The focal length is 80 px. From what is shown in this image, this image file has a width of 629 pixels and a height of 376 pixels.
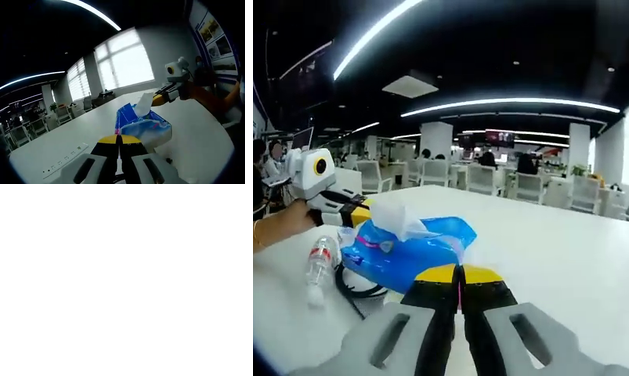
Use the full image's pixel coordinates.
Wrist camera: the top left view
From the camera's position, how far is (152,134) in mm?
108

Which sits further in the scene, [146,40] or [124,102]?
[146,40]

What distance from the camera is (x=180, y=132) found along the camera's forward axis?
8.74 inches

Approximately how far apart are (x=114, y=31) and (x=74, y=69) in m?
2.567

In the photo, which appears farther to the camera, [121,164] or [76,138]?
[76,138]

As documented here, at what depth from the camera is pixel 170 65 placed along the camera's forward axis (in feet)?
0.743

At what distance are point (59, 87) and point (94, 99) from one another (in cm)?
367.0

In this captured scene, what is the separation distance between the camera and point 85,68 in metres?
2.912

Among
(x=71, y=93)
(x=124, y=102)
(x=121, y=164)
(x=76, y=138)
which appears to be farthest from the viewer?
(x=71, y=93)

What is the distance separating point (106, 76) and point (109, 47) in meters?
1.001

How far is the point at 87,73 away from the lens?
2.887 meters

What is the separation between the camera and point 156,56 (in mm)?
1760

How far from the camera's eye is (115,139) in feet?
0.300

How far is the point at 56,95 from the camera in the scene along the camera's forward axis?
4.617 meters

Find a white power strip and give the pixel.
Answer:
[65, 161]

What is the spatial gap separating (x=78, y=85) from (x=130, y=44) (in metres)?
2.798

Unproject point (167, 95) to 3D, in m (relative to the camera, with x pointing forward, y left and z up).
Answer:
(0.221, -0.144, 0.006)

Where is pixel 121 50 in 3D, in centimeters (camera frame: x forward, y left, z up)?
(216.8, -2.2, 142.2)
